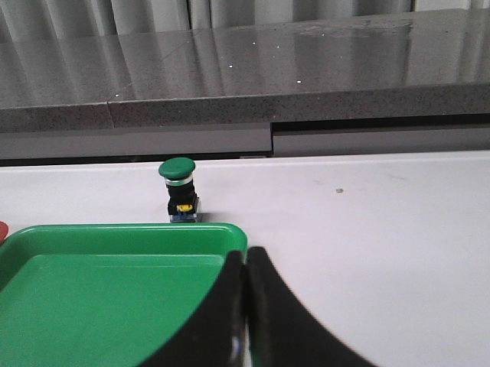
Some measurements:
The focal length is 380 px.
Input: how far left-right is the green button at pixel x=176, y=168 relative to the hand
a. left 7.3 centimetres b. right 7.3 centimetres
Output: a. left 7.3 centimetres
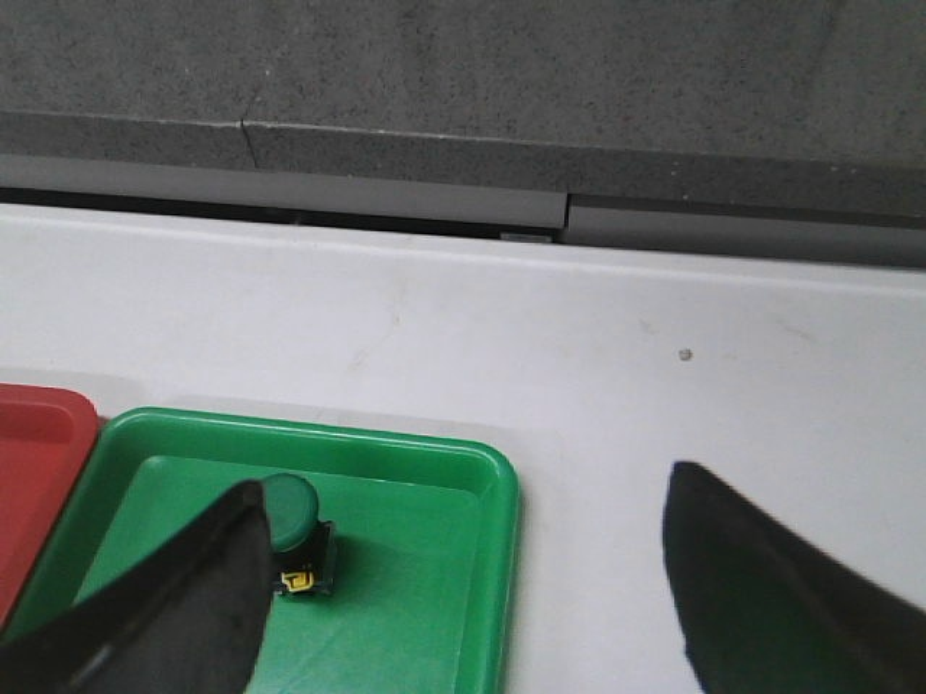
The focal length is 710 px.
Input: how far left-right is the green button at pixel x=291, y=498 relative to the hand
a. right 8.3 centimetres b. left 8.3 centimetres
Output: b. left 8.3 centimetres
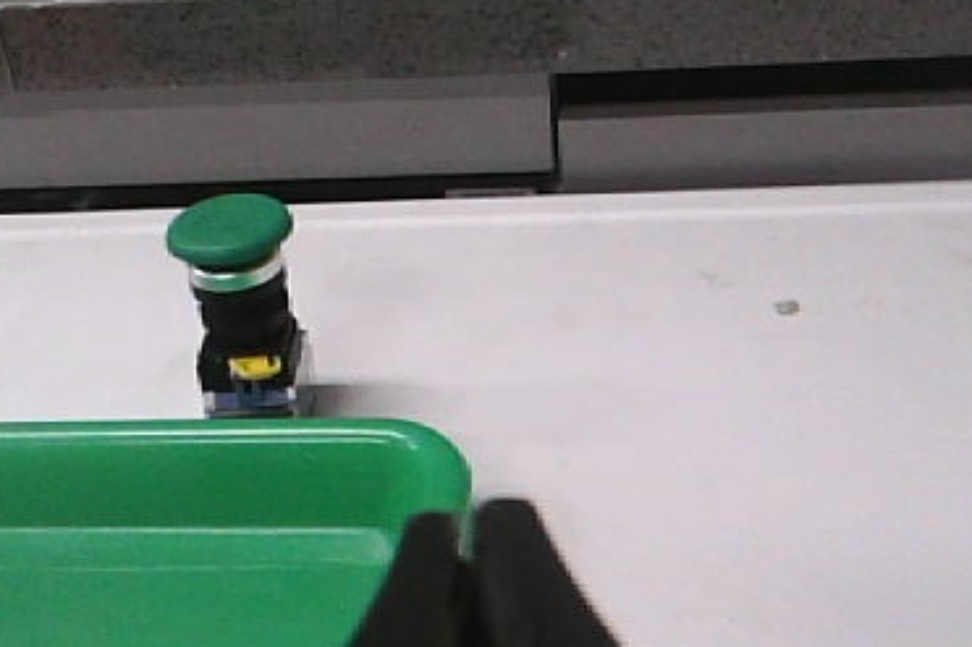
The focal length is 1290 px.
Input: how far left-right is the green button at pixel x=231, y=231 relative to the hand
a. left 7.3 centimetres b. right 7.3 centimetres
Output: a. left 7.3 centimetres
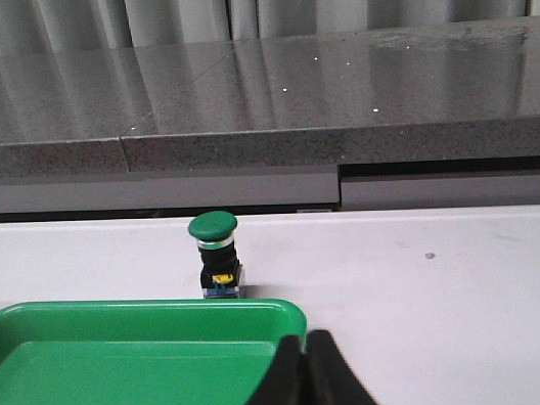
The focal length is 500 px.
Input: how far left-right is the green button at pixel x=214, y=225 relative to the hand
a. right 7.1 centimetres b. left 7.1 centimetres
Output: b. left 7.1 centimetres
